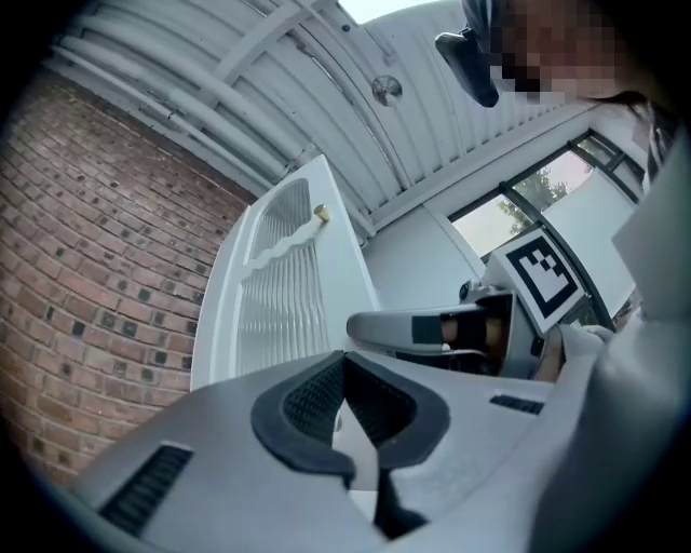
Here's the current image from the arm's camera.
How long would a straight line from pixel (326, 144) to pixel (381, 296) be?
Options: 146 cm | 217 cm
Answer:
146 cm
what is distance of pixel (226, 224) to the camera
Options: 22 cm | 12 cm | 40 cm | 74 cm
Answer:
74 cm
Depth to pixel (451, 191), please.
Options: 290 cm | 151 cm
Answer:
151 cm
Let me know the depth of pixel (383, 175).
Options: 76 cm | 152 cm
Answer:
152 cm
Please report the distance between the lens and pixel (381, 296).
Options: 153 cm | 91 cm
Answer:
153 cm
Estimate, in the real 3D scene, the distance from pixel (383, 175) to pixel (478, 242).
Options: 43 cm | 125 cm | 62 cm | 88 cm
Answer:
125 cm
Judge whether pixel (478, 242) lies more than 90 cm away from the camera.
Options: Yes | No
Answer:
Yes
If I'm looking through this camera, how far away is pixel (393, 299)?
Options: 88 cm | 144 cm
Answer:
144 cm
